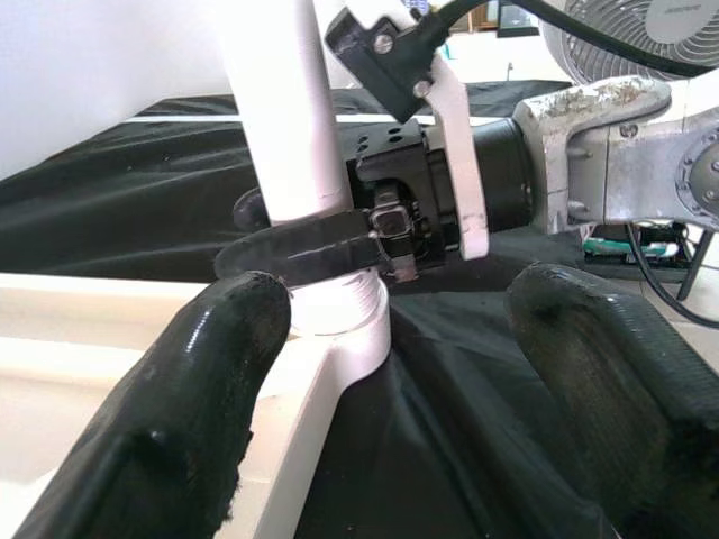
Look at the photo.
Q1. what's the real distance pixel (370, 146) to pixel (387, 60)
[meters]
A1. Close to 0.039 meters.

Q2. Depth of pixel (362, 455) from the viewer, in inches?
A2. Approximately 9.6 inches.

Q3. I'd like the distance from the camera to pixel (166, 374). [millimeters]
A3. 62 millimeters, roughly.

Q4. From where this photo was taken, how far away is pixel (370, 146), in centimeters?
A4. Around 18.5 centimeters.

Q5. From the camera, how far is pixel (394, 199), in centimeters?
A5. About 17.3 centimeters from the camera.

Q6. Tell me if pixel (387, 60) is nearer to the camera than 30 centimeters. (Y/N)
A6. Y

